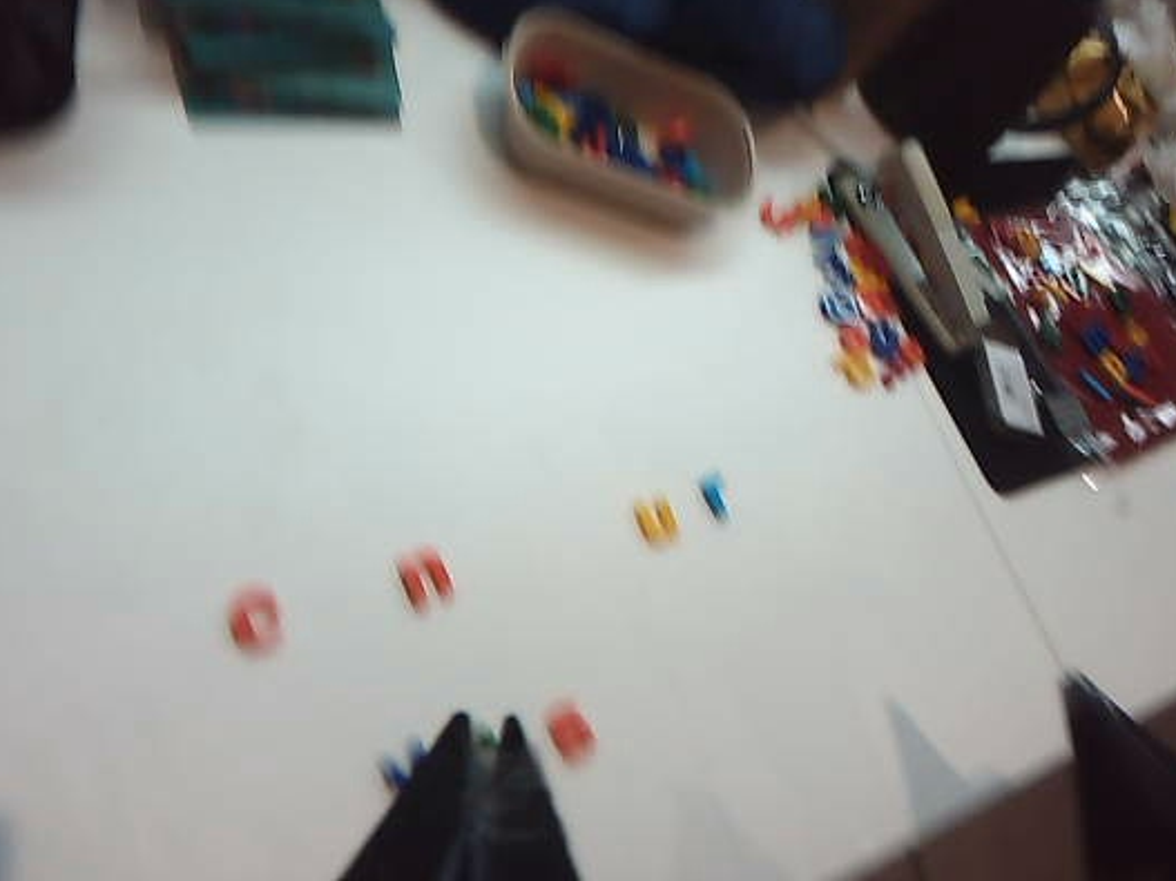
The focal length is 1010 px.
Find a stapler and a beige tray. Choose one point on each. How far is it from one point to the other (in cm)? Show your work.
Stapler: at (898, 210), depth: about 80.4 cm
Beige tray: at (639, 83), depth: about 72.5 cm
Gap across the image: about 22.5 cm
Depth gap = 80.4 - 72.5 = 7.9 cm
Total distance = sqrt(gap across the image^2 + depth gap^2) = sqrt(22.5^2 + 7.9^2) = 23.8 cm
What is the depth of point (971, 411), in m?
0.763
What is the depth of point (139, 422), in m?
0.491
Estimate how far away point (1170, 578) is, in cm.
77.2
